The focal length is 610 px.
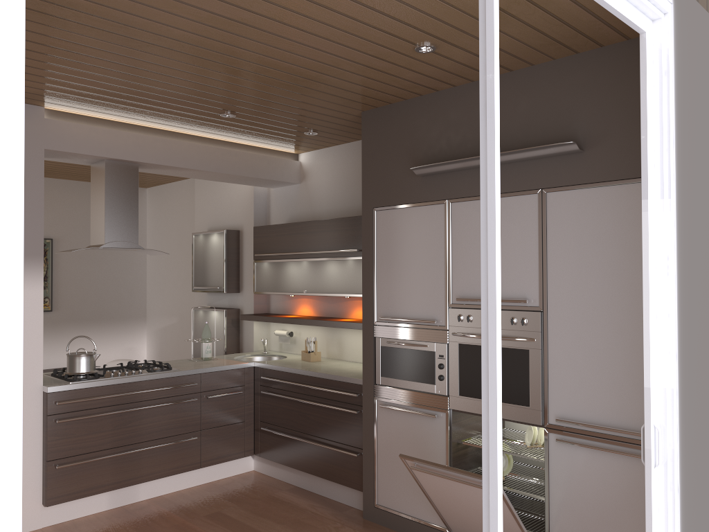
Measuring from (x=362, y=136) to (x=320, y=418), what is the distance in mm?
2005

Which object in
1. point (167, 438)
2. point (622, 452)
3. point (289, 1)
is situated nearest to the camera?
point (289, 1)

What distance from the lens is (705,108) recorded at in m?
2.53

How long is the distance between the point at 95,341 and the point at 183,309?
1.14 metres

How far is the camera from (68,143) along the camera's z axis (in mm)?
4072

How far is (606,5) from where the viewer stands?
2012 mm

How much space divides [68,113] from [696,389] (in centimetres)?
396

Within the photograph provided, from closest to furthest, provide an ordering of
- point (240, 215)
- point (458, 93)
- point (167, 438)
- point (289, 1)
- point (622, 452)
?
point (289, 1) → point (622, 452) → point (458, 93) → point (167, 438) → point (240, 215)

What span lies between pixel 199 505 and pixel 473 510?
2.08 metres

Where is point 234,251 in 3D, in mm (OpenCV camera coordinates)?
(-1142, -135, 5837)

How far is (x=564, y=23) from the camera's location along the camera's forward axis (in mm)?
2683

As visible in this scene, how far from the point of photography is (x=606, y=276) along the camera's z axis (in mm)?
2944

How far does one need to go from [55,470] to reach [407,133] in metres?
3.09

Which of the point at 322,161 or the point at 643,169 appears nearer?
the point at 643,169

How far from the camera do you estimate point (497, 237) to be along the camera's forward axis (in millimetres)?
1453

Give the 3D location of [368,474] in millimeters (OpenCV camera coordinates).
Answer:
(89, 1370, 4031)

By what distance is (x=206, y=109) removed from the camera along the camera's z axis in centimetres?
404

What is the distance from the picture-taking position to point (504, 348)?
3320 mm

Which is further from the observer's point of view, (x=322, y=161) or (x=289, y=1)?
(x=322, y=161)

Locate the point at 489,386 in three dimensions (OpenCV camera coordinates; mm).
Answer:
(320, 287, 1459)

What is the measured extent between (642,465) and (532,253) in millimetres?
1129

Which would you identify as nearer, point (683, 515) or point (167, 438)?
point (683, 515)

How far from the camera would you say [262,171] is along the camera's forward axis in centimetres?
519
